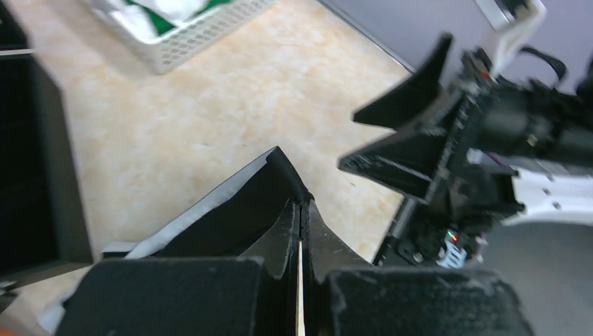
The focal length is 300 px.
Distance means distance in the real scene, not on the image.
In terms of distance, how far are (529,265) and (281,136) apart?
499 millimetres

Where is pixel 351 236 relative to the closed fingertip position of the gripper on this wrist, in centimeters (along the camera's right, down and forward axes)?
(7.6, 8.4, 31.1)

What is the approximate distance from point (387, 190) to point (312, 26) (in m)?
0.34

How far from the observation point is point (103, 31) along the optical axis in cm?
44.8

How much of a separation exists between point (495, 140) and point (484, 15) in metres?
0.09

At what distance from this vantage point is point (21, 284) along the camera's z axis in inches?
12.03

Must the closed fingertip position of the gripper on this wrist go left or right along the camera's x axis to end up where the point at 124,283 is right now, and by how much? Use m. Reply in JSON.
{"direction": "left", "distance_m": 0.019}

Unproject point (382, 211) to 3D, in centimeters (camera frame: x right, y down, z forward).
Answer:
(13.2, 7.1, 48.9)

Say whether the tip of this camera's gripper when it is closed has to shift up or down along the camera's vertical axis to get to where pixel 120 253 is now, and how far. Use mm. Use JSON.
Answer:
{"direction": "down", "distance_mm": 84}

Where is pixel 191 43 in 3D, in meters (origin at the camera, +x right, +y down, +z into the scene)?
(-0.163, -0.185, 0.445)

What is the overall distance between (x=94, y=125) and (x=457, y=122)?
435 millimetres

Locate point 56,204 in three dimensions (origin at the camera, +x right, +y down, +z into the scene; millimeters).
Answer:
(-244, 36, 298)

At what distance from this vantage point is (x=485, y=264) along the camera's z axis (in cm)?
51.2

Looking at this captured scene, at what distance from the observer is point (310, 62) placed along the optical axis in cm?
54.2

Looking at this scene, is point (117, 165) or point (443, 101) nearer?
point (443, 101)

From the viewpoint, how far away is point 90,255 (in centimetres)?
34.6

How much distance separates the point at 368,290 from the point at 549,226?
0.73 meters

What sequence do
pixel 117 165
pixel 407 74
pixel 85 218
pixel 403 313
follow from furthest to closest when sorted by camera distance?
pixel 407 74
pixel 117 165
pixel 85 218
pixel 403 313

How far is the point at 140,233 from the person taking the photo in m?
0.38

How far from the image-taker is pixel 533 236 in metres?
0.56

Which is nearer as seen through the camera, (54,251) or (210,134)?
(54,251)

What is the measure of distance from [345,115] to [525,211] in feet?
0.96

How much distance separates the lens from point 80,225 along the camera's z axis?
341 millimetres

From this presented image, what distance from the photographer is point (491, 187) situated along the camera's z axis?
1.249 feet

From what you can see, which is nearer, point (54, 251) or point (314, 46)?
point (54, 251)

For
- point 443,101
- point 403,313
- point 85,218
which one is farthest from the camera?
point 85,218

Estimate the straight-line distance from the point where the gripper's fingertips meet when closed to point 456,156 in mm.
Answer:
134
